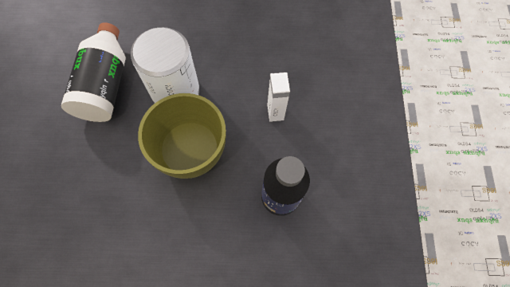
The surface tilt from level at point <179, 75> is 90 deg.
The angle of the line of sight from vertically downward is 21 deg.
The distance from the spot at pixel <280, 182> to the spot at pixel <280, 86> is 13.8 cm.
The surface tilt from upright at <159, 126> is 14 deg.
